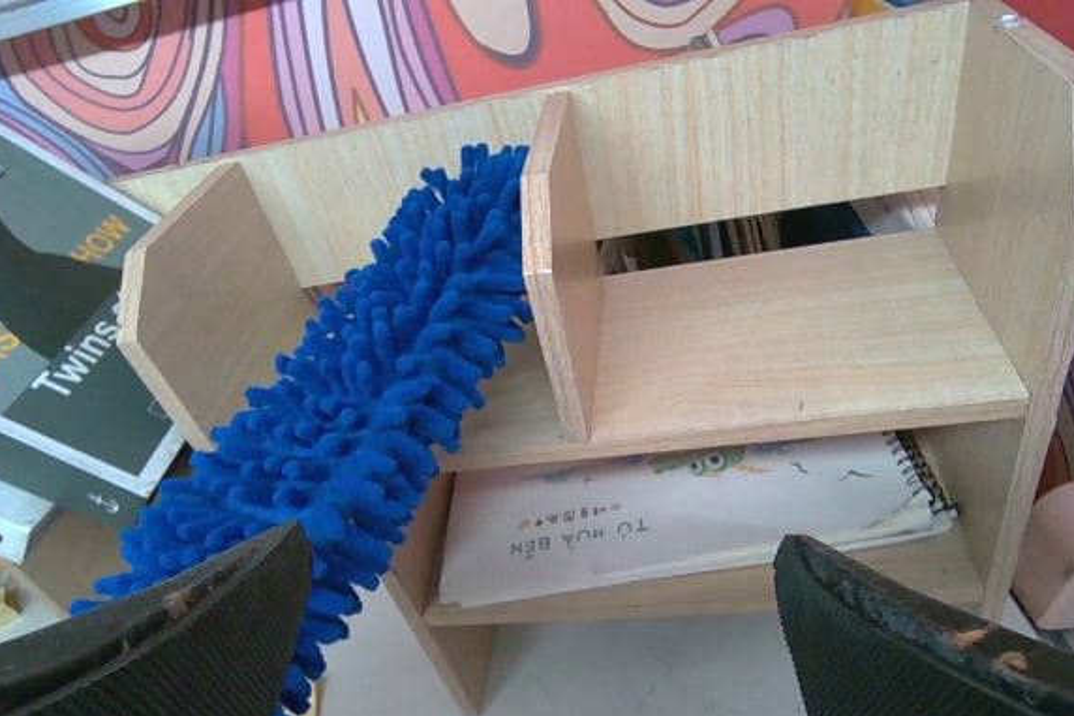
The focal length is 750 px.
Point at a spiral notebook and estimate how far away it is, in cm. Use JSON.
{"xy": [558, 527], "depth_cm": 45.5}
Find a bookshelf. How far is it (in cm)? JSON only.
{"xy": [937, 333], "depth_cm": 33.4}
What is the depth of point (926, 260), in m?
0.377
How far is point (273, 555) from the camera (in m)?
0.130
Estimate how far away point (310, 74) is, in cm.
63.9
